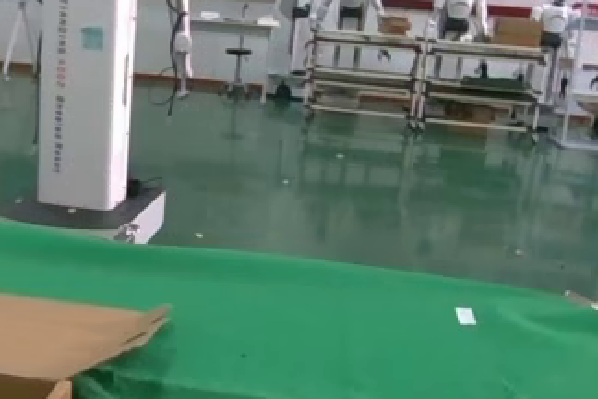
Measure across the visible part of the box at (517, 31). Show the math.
True span: about 40.0 cm
Edges: (493, 29), (541, 34)
Span in pixels = sqrt((541 - 493)^2 + (34 - 29)^2) = 48 px
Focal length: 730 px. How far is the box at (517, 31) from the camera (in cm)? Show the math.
Distance = focal length * true span / span in pixels = 730 * 40.0 / 48 = 608.3 cm
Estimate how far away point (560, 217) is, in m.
4.02
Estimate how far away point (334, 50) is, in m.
6.43
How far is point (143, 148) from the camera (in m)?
4.79
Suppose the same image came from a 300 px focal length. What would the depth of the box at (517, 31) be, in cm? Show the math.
Distance = focal length * true span / span in pixels = 300 * 40.0 / 48 = 250.0 cm
